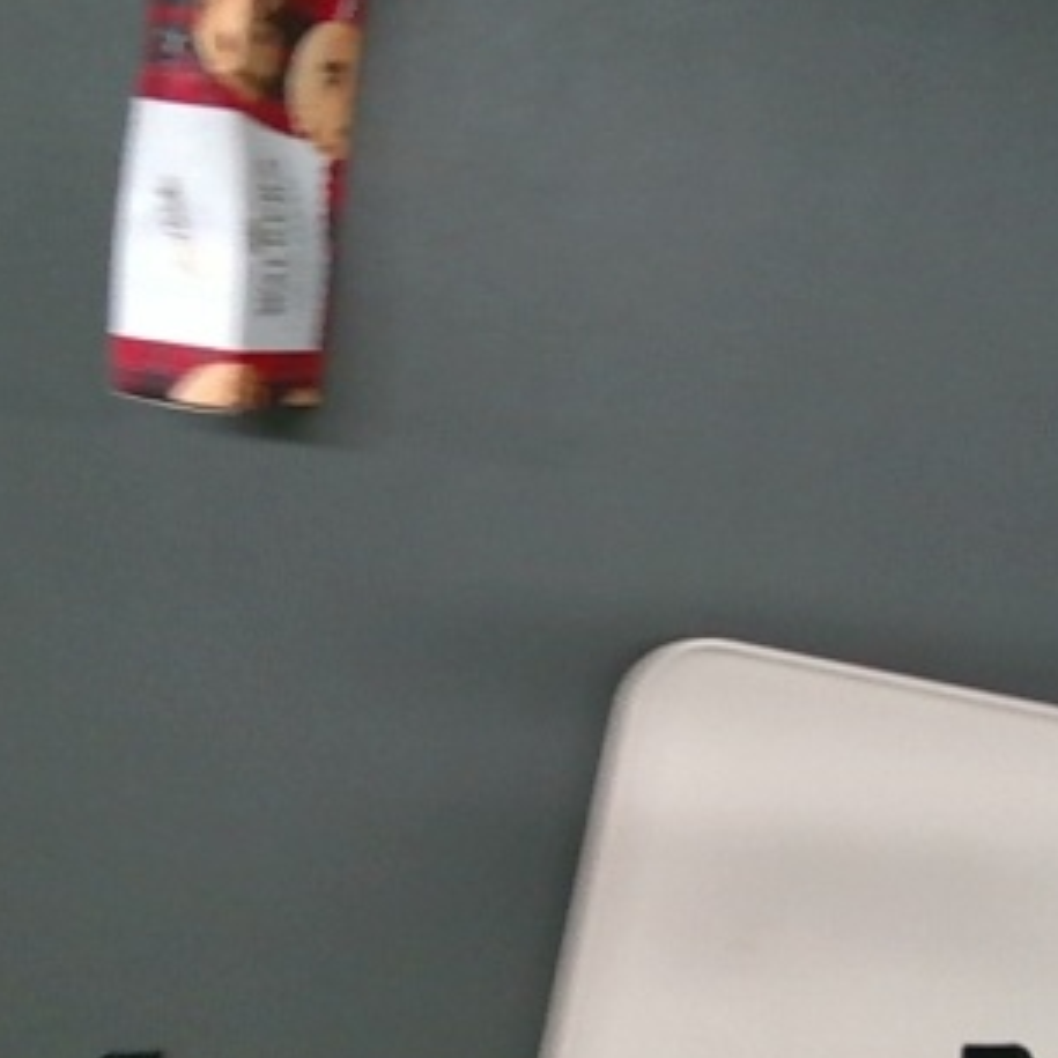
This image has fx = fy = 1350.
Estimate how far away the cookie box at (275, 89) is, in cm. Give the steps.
Real size ≈ 7.8 cm
Edges: (141, 75), (355, 98)
Size in pixels = √((355 - 141)² + (98 - 75)²) = 215 px
Depth = focal length · real size / size in pixels = 1350 · 7.8 / 215 = 49.0 cm
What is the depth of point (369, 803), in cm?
55.3
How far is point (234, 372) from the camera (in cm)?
45.8
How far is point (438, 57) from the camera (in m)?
0.493
